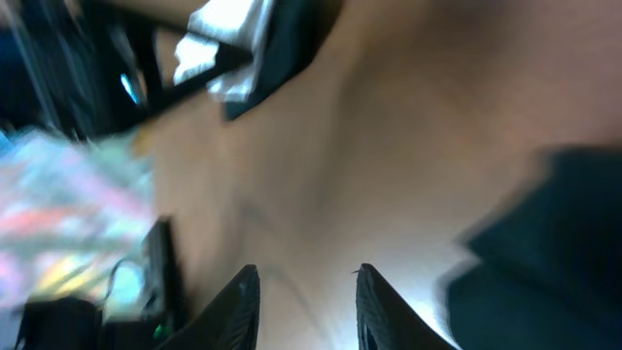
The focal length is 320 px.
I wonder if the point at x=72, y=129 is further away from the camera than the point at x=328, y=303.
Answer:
No.
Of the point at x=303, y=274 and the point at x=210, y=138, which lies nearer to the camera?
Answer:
The point at x=303, y=274.
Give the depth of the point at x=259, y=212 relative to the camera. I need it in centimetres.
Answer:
About 37.3 cm.
